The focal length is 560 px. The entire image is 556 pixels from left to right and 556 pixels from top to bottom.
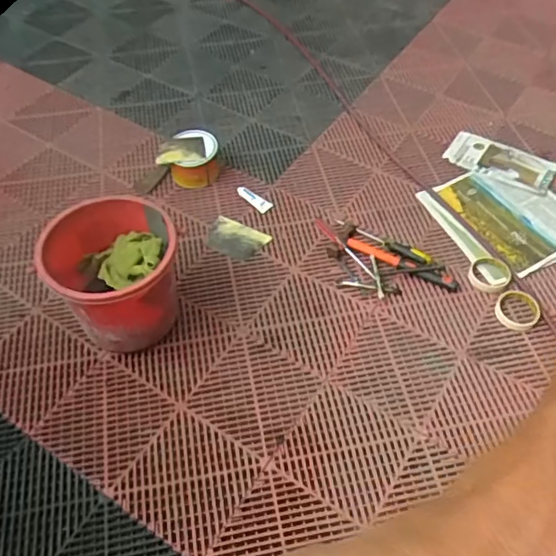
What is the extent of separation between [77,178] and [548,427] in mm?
1594

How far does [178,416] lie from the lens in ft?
3.538

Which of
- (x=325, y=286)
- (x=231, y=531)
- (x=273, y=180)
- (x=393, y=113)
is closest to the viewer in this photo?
(x=231, y=531)

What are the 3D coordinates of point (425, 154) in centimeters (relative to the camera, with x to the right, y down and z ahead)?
(40.2, -33.5, 152.7)

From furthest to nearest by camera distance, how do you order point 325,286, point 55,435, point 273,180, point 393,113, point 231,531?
point 393,113
point 273,180
point 325,286
point 55,435
point 231,531

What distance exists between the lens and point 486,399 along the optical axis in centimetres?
105.5

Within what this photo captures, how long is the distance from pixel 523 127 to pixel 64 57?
1637 millimetres

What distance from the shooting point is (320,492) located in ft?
3.181

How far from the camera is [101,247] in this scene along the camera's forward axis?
118.1 cm

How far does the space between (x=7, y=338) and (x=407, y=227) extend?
0.942m

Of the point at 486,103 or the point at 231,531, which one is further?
the point at 486,103

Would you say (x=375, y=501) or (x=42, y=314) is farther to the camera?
(x=42, y=314)

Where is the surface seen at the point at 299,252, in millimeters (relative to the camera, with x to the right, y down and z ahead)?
(51, -59, 1321)

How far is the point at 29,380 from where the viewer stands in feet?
3.787

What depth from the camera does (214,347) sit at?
3.836ft

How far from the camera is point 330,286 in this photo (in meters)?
1.248

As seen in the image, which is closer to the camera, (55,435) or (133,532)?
(133,532)

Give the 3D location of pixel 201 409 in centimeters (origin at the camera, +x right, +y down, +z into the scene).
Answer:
(-14.8, 25.4, 108.4)

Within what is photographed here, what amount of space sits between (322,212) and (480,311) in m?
0.450

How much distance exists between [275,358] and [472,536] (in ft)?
3.241

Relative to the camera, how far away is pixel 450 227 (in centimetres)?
134.2

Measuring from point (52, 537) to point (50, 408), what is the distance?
0.253 metres

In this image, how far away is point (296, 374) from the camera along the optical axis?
1.127m
